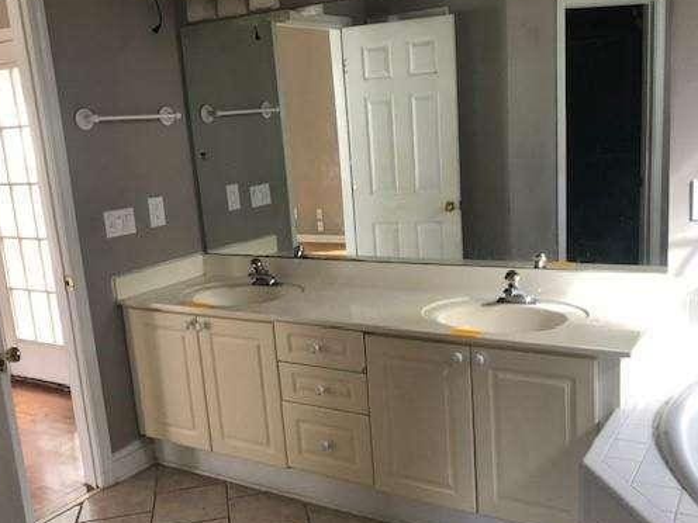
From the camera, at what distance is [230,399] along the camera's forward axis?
2799 millimetres

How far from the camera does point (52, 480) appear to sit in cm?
315

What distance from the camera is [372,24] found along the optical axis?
8.97 feet

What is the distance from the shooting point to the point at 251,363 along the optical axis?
270 cm

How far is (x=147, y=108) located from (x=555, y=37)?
170 centimetres

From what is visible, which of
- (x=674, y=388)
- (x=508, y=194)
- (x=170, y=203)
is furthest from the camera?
(x=170, y=203)

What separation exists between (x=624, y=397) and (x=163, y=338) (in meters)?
1.78

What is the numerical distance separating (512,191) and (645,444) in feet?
3.58

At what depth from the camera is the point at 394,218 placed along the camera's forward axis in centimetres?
285

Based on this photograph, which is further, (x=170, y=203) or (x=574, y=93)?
(x=170, y=203)

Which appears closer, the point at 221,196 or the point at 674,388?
the point at 674,388

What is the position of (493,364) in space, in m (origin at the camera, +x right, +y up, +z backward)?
(0.44, -0.31, -2.18)

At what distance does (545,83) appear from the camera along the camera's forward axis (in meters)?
2.44

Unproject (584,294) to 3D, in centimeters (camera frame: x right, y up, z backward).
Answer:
(81, -11, -248)

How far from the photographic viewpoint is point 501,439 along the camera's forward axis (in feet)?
7.28

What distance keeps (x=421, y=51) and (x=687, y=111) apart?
3.09 ft

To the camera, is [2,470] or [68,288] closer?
[2,470]

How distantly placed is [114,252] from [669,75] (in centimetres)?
217

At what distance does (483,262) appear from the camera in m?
2.69

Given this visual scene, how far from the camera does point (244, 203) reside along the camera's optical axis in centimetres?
327

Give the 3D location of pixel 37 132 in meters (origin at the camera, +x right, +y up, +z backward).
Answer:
(-1.18, 0.49, -2.77)

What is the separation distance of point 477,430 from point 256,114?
169cm

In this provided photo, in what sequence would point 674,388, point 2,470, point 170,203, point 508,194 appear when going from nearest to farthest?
1. point 2,470
2. point 674,388
3. point 508,194
4. point 170,203
